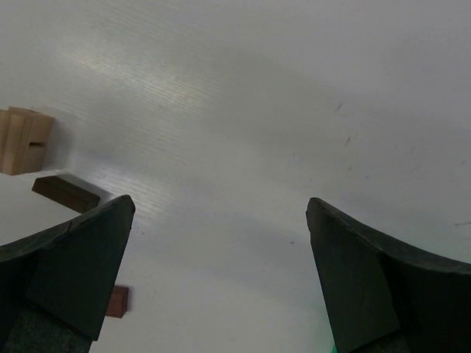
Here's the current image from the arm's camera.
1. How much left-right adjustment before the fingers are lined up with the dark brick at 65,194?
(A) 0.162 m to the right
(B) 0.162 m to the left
(B)
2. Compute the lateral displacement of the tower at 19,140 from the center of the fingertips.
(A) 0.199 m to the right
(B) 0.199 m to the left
(B)
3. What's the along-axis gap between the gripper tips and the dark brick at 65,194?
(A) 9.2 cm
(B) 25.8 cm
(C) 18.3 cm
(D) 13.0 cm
(A)
